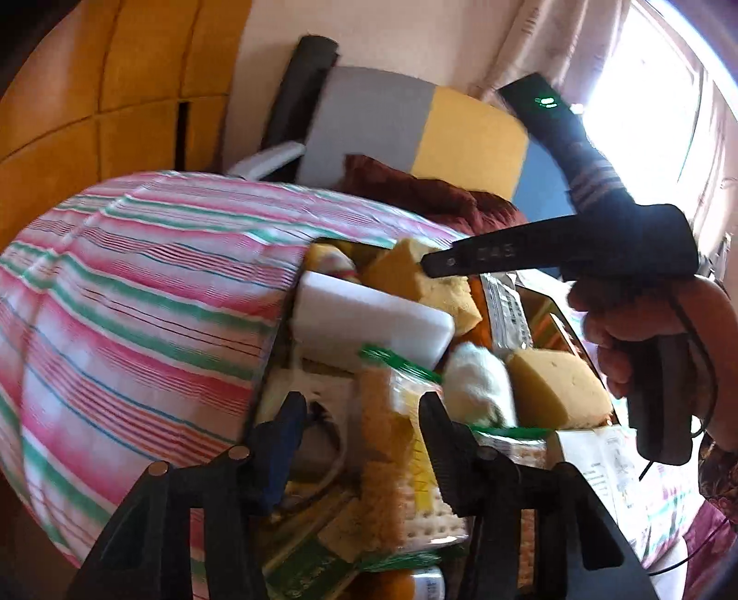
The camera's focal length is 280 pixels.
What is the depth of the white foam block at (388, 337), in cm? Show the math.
Physical size ≈ 9.1 cm
Edges: (295, 310), (443, 353)
Apparent size = √((443 - 295)² + (353 - 310)²) = 154 px
Depth = focal length · physical size / apparent size = 280 · 9.1 / 154 = 16.5 cm
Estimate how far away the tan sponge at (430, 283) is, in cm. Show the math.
Physical size ≈ 8.2 cm
Edges: (381, 255), (479, 311)
Apparent size = √((479 - 381)² + (311 - 255)²) = 113 px
Depth = focal length · physical size / apparent size = 280 · 8.2 / 113 = 20.3 cm
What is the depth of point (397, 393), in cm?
11.7
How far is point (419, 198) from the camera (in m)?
0.669
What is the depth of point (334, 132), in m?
0.790
